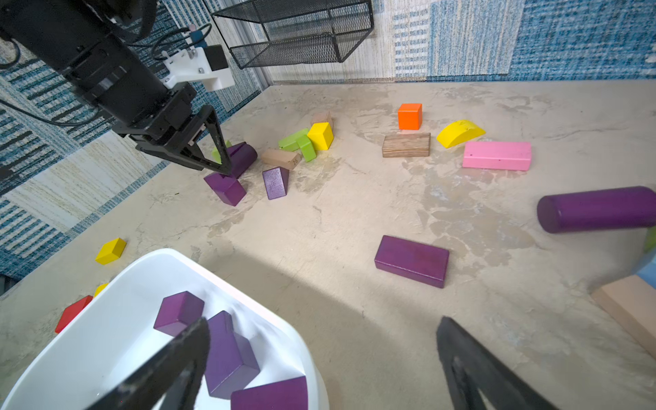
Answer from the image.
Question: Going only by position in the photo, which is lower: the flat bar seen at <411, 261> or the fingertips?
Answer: the fingertips

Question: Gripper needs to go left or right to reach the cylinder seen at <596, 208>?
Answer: right

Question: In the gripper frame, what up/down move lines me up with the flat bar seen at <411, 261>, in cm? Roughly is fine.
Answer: 5 down

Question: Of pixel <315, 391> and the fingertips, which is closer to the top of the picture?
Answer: the fingertips

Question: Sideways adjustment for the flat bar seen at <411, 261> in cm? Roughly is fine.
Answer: 8 to the right

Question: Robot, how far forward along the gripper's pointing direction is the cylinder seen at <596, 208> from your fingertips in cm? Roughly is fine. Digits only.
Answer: 9

